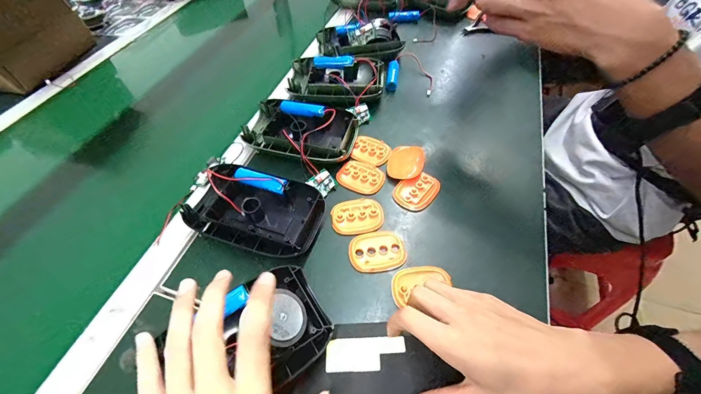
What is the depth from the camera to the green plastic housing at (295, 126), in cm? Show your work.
Edges: (242, 127), (352, 148)
True size parallel to the image plane ≈ 16.1 cm
Size in pixels = √((352 - 242)² + (148 - 127)²) = 112 px
Focal length ≈ 310 px
Depth = focal length · true size / size in pixels = 310 · 16.1 / 112 = 44.6 cm
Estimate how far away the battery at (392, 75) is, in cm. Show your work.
Edges: (394, 60), (390, 92)
True size parallel to the image plane ≈ 5.7 cm
Size in pixels = √((394 - 390)² + (92 - 60)²) = 32 px
Depth = focal length · true size / size in pixels = 310 · 5.7 / 32 = 55.2 cm
